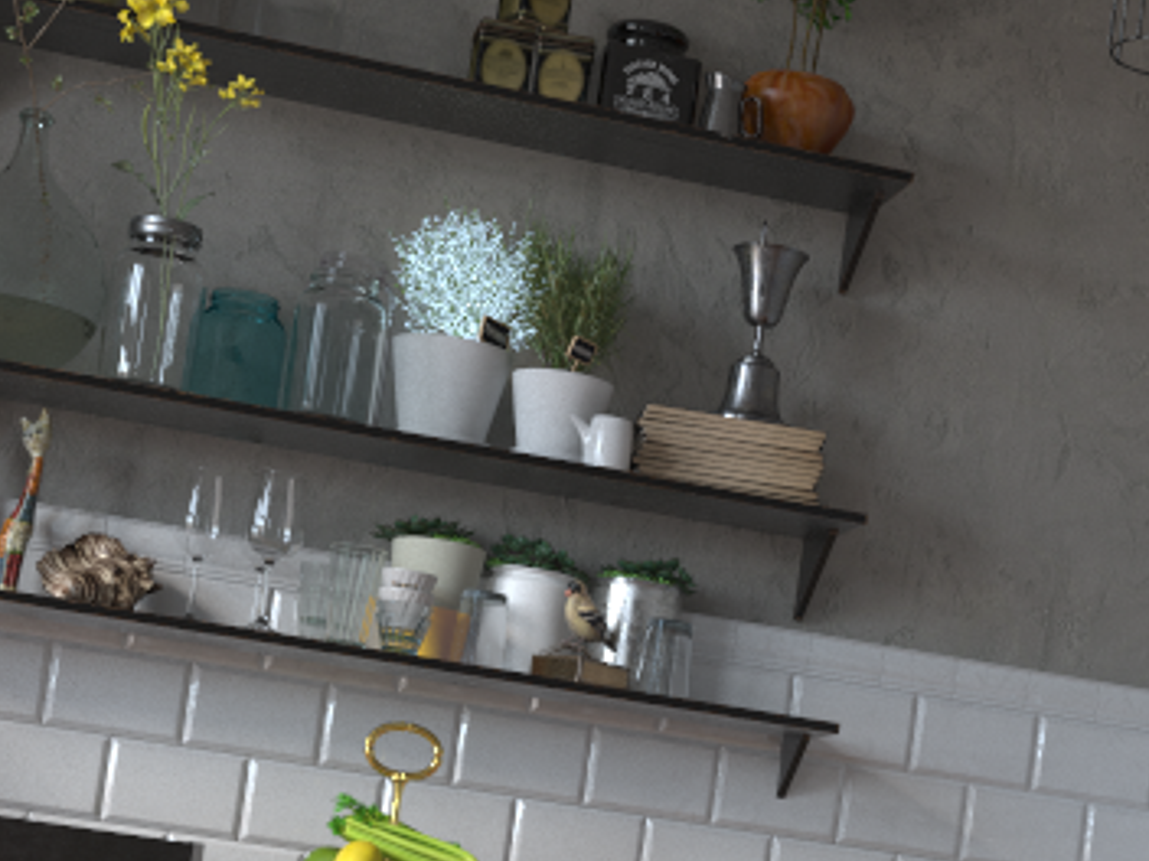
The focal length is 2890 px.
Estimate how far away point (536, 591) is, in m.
4.022
